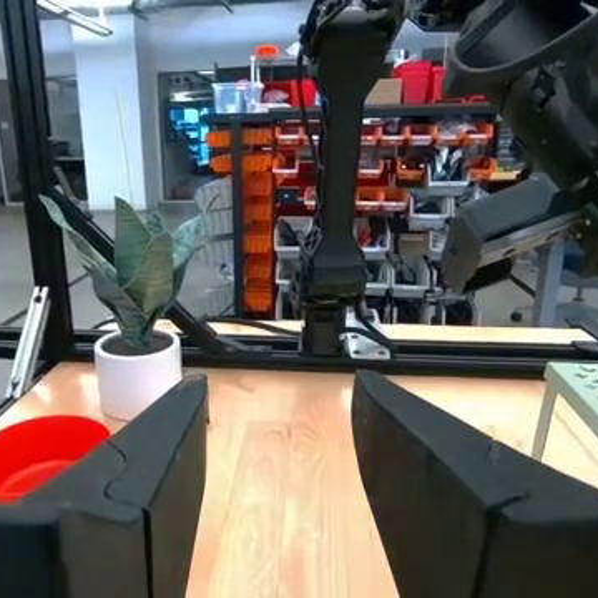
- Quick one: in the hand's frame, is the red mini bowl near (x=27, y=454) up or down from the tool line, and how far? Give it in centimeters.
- Down by 24.8 centimeters.
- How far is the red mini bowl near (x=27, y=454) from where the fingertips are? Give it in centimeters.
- 44.6 centimeters.
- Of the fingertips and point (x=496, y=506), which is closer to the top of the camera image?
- The fingertips.
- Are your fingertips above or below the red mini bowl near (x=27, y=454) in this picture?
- Above.
